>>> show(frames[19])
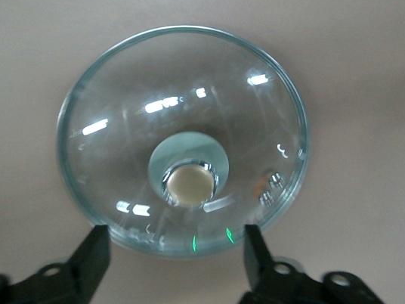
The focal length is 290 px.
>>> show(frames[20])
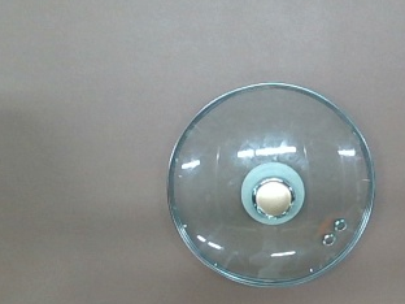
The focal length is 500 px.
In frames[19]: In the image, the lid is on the left.
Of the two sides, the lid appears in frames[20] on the right.
